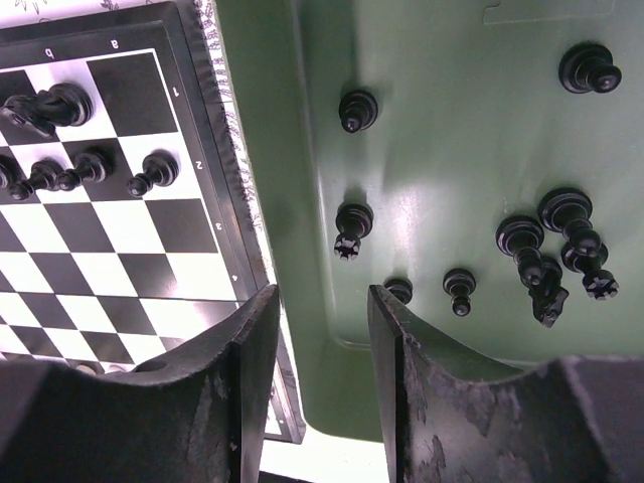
the black pawn at pixel [159, 165] lateral offset: Left by 7 centimeters
camera range to the black pawn at pixel [159, 165]: 17 centimeters
